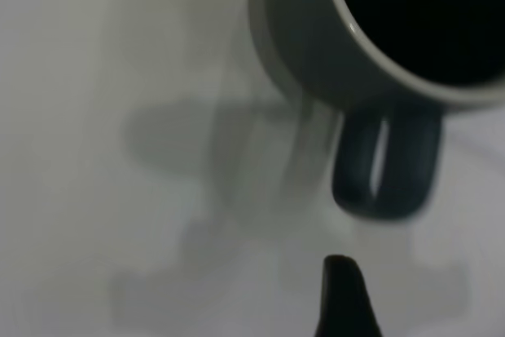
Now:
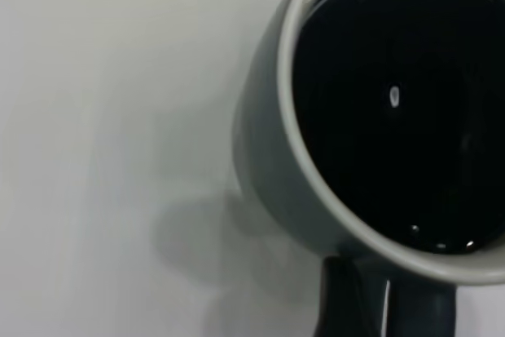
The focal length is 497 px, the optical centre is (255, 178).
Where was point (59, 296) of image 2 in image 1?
out of view
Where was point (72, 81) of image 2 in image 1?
out of view
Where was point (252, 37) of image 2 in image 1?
out of view
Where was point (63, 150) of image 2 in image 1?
out of view
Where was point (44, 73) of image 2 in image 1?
out of view
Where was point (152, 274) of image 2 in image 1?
out of view
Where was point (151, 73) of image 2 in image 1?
out of view
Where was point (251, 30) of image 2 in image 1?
out of view
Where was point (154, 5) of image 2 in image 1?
out of view
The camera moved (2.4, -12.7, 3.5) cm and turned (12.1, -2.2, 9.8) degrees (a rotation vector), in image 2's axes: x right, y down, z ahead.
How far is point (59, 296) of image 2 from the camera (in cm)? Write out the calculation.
Match in image 1: out of view, so can't triangulate
Depth by eye ≈ 20.0 cm
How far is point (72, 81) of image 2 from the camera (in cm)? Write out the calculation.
Match in image 1: out of view, so can't triangulate
Depth by eye ≈ 20.7 cm
